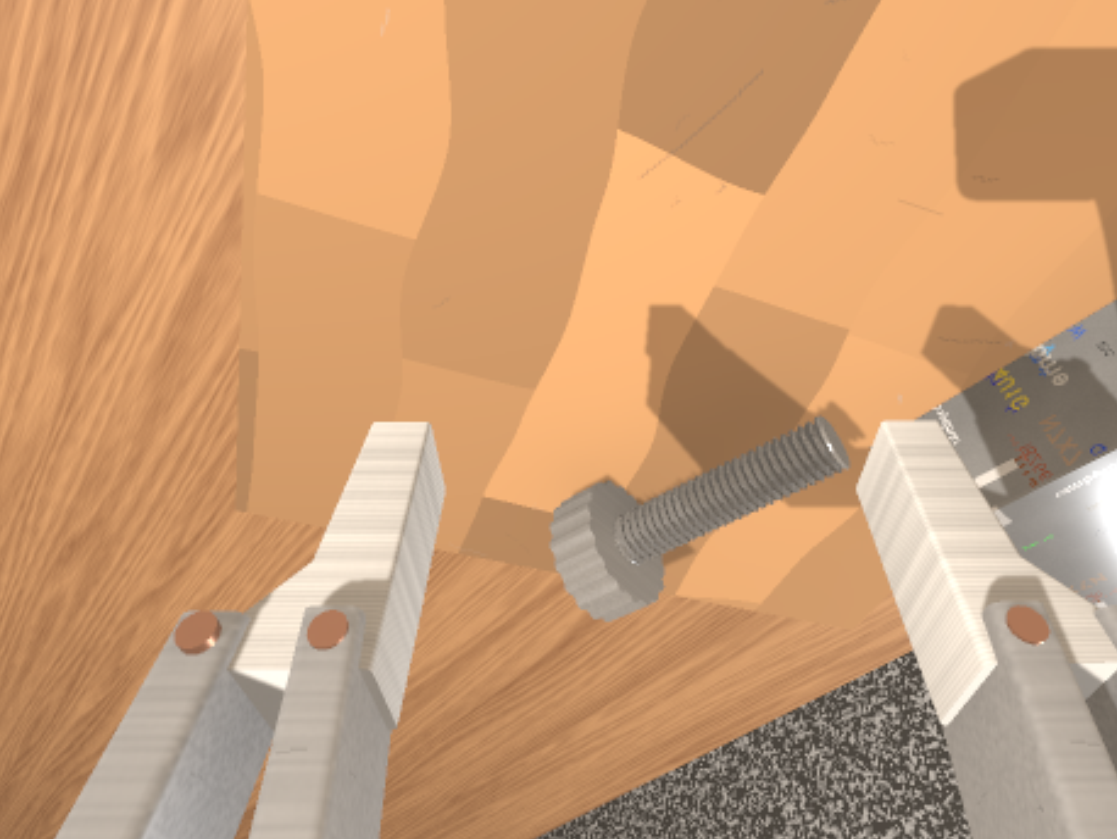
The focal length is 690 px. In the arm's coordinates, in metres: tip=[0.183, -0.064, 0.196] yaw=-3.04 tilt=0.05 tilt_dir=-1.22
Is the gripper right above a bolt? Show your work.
Bolt: pixel (625, 542)
Where the gripper would land: (633, 182)
Offset right in the picture ≈ 0.001 m
Offset up in the picture ≈ -0.129 m
Picture right, in the arm's axes = (cos(yaw), sin(yaw)) = (cos(-3.04), sin(-3.04)) = (-0.995, -0.101)
Picture up, in the arm's axes = (-sin(yaw), cos(yaw)) = (0.101, -0.995)
Move = offset right × picture right + offset up × picture up = 0.001 × (-0.995, -0.101) + (-0.129) × (0.101, -0.995) = (-0.014, 0.128) m
Goal = tip + move = (0.183, -0.064) + (-0.014, 0.128) = (0.169, 0.064) m
Length of the move = √((-0.014)² + 0.128²) = 0.129 m
Lined up (within 0.02 m)? 0.129 ≥ 0.02, so no
